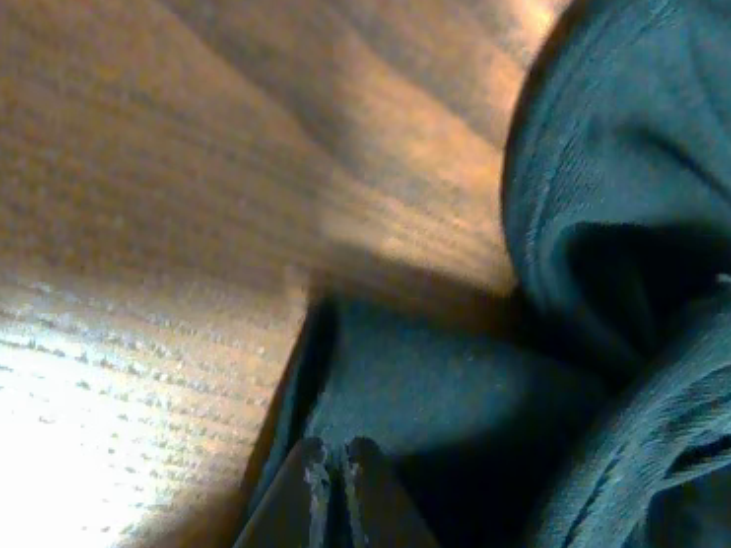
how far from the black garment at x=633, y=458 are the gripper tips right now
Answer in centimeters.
Distance from the claw tips to the black garment at x=633, y=458 is estimated at 6.0 cm.
